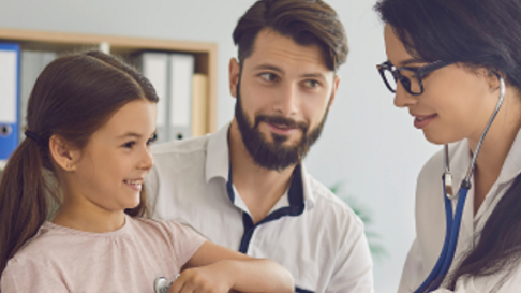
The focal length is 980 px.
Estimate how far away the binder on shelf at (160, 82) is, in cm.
298.9
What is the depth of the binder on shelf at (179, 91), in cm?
301.2
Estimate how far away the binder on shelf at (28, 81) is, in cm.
290.8
